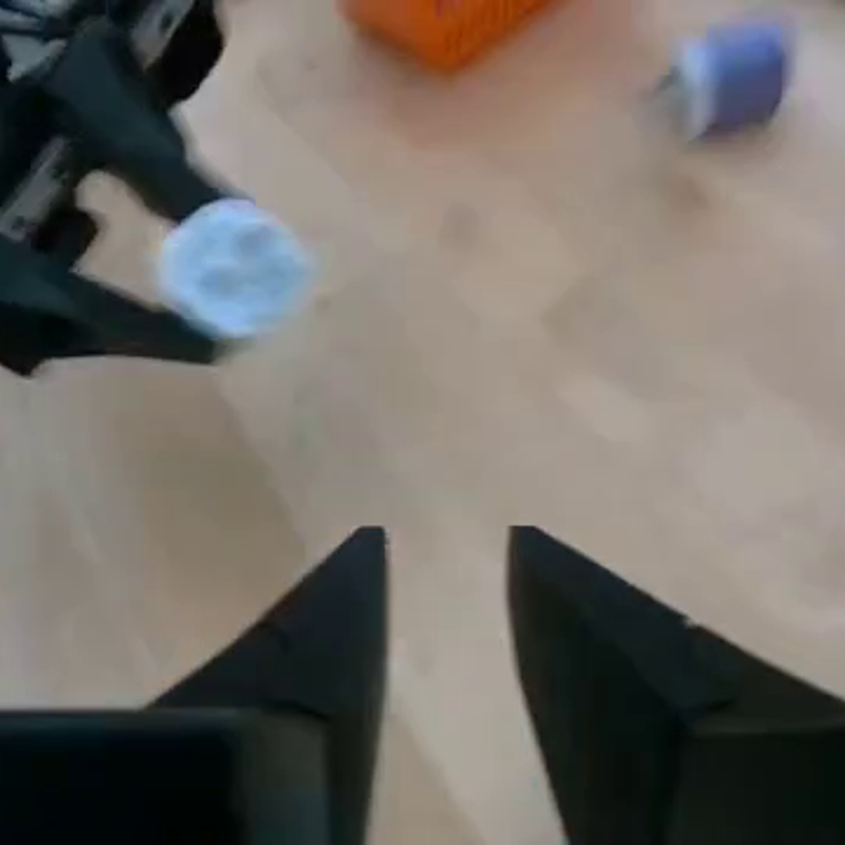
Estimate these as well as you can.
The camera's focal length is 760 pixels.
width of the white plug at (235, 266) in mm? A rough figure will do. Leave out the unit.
34

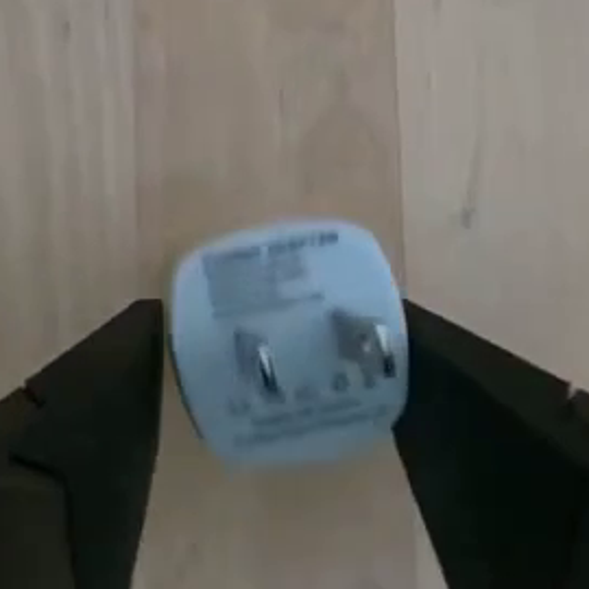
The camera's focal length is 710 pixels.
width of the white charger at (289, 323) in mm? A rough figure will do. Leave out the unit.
29

